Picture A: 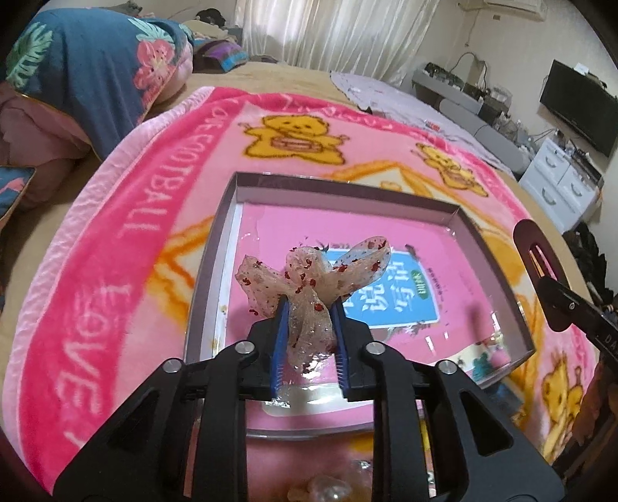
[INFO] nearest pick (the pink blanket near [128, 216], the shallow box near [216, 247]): the shallow box
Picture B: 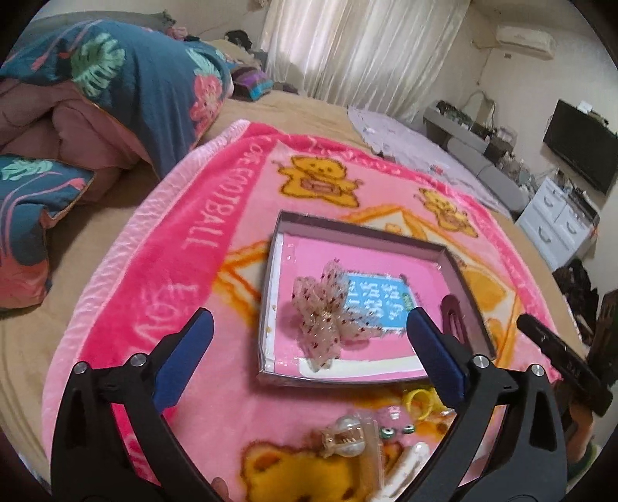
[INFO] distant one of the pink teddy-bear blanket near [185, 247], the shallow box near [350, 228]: the shallow box
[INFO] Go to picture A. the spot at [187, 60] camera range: 50 centimeters
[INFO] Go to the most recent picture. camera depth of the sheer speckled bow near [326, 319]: 23 centimeters
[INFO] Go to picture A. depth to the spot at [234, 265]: 20 centimeters
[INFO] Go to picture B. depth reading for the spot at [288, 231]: 35 centimeters
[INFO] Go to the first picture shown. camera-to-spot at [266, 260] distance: 21 centimeters
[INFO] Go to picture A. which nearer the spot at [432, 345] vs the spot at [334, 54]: the spot at [432, 345]
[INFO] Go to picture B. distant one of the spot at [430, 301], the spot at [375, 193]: the spot at [375, 193]
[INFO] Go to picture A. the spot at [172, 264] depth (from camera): 19 centimeters
